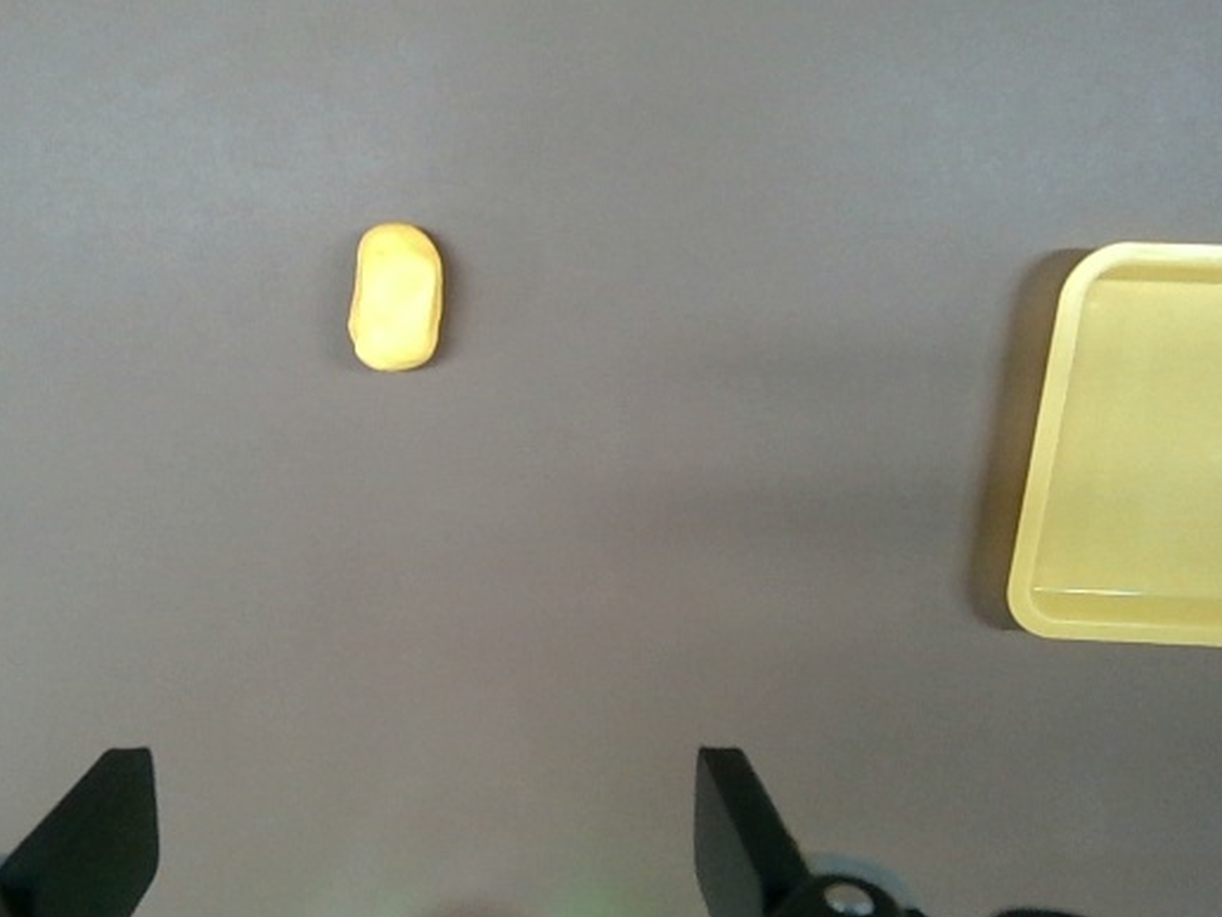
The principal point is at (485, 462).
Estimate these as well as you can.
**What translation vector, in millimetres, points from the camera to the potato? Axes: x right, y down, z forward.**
(-54, -100, 563)

